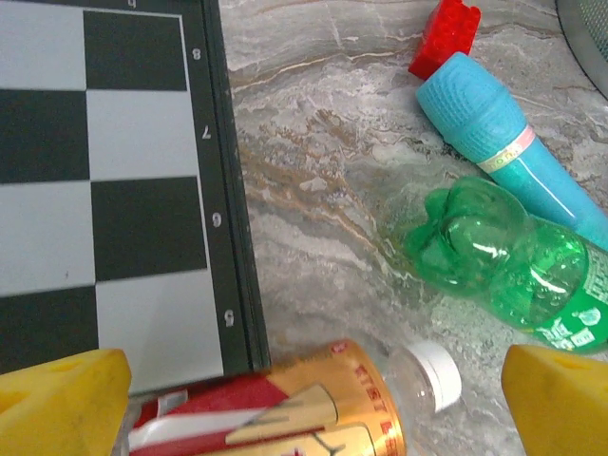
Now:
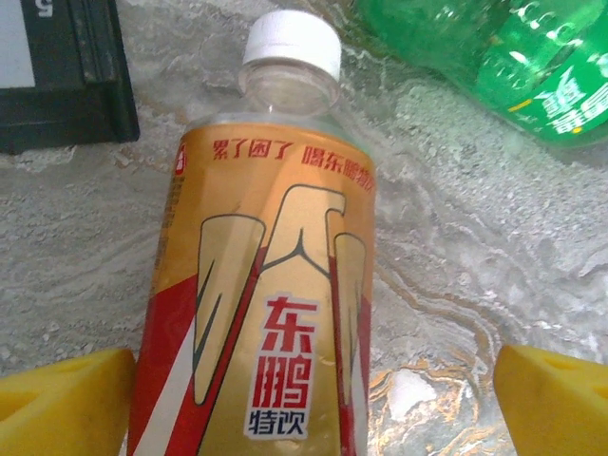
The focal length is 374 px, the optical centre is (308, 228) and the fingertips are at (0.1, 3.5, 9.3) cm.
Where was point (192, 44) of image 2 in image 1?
[288, 281]
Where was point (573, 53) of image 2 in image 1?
[560, 310]
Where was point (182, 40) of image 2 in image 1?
[282, 279]
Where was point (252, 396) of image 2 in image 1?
out of view
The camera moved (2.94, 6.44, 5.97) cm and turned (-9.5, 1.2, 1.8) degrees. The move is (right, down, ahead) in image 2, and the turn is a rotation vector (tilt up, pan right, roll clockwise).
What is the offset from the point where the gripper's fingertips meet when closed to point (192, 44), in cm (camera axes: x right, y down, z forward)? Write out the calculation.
Same point in image 1: (288, 281)
Lens distortion: small
Corrected for the turn = (288, 281) rotated by (9.5, -1.2, -1.8) degrees = (281, 219)
Disparity in y = 219 − 44 = 175 px
Pixels from centre = 219 − 228 = -9 px
Depth = (focal length × move down − pixels from centre × move ahead) ÷ disparity = (374 × 6.44 − (-9) × 5.97) ÷ 175 = (2408.56 − (-53.73)) ÷ 175 = 2462.29 ÷ 175 = 14.1 cm
Right of the camera = (x − centre x) × depth ÷ focal length = (192 − 308) × 14.1 ÷ 374 = -4.4 cm
Down from the camera = (y − centre y) × depth ÷ focal length = (44 − 228) × 14.1 ÷ 374 = -6.9 cm
Offset = (right, down, depth) − fingertips = (-4.4, -6.9, 14.1) − (0.1, 3.5, 9.3) = (-4.5, -10.4, 4.8) cm
Between the fingers? no
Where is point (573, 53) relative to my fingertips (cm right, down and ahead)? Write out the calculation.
Same point in image 1: (560, 310)
Lens distortion: small
Corrected for the turn = (560, 310) rotated by (9.5, -1.2, -1.8) degrees = (545, 239)
Disparity in y = 239 − 53 = 186 px
Pixels from centre = 239 − 228 = 11 px
Depth = (focal length × move down − pixels from centre × move ahead) ÷ disparity = (374 × 6.44 − 11 × 5.97) ÷ 186 = (2408.56 − 65.67) ÷ 186 = 2342.89 ÷ 186 = 12.6 cm
Right of the camera = (x − centre x) × depth ÷ focal length = (573 − 308) × 12.6 ÷ 374 = 8.9 cm
Down from the camera = (y − centre y) × depth ÷ focal length = (53 − 228) × 12.6 ÷ 374 = -5.9 cm
Offset = (right, down, depth) − fingertips = (8.9, -5.9, 12.6) − (0.1, 3.5, 9.3) = (8.8, -9.4, 3.3) cm
Between the fingers? no
